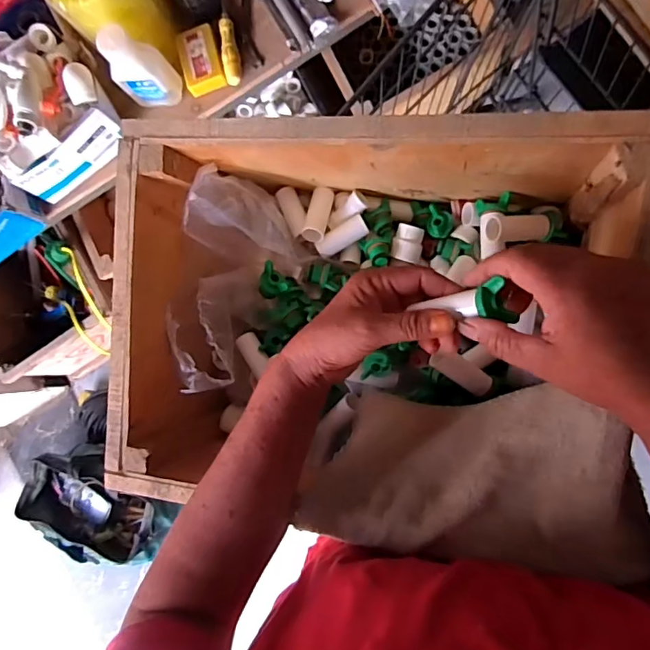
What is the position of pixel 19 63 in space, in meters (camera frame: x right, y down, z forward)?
(-0.487, -0.415, 0.857)

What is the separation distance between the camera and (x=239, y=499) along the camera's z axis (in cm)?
35.5

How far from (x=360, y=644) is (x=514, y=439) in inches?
6.90

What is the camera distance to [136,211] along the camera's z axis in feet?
1.419

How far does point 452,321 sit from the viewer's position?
1.107ft

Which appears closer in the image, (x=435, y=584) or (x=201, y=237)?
(x=435, y=584)

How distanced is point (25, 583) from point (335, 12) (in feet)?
6.327

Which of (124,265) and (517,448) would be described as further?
(124,265)

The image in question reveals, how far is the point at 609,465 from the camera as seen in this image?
12.74 inches

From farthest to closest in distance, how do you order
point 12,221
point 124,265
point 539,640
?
point 12,221
point 124,265
point 539,640

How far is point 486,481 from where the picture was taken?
1.153 feet

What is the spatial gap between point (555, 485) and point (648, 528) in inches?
3.05

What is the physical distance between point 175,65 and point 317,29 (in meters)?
0.248

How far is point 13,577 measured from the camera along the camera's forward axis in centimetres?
168.3

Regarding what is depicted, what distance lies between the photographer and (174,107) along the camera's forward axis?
91.8 cm

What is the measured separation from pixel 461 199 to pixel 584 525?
33.4 centimetres

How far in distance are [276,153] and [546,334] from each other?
0.817ft

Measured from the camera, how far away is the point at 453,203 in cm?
53.2

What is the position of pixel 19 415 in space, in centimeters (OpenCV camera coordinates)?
(-93.9, 28.3, 157.3)

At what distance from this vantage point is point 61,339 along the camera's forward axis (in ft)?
3.947

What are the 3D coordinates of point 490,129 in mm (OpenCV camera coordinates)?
(111, -129, 345)

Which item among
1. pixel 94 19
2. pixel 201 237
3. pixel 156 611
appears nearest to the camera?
pixel 156 611

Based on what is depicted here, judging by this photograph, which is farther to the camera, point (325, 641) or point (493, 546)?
point (493, 546)
